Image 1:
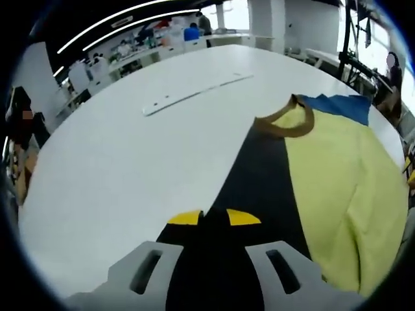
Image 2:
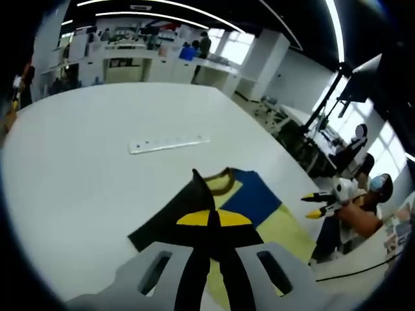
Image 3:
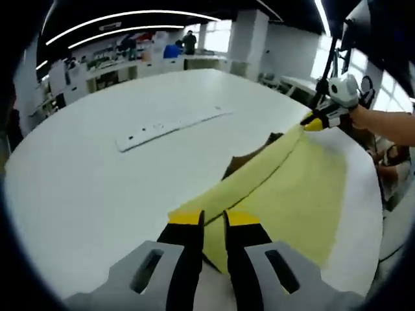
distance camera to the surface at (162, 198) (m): 0.161
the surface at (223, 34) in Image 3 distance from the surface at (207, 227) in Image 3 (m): 5.334
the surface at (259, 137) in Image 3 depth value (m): 0.282
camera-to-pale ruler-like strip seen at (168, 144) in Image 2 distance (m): 0.425
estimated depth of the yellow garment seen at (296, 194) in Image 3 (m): 0.178
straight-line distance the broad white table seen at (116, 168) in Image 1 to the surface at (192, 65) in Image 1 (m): 0.456
